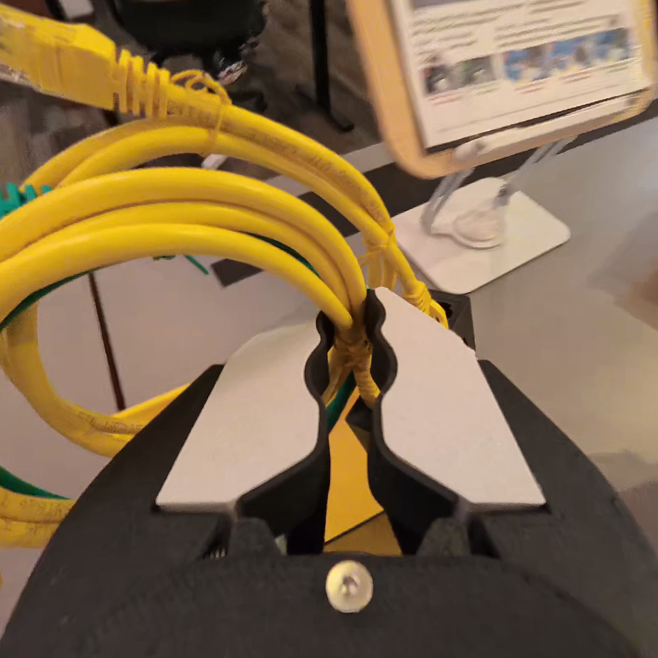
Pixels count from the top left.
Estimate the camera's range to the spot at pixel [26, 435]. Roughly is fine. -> 16 in
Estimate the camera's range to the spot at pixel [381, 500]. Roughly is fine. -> 3 in
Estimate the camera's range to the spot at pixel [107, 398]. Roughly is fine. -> 17 in
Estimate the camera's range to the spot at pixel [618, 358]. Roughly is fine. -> 16 in
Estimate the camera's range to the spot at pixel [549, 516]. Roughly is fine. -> 2 in
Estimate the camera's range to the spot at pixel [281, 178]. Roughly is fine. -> 24 in
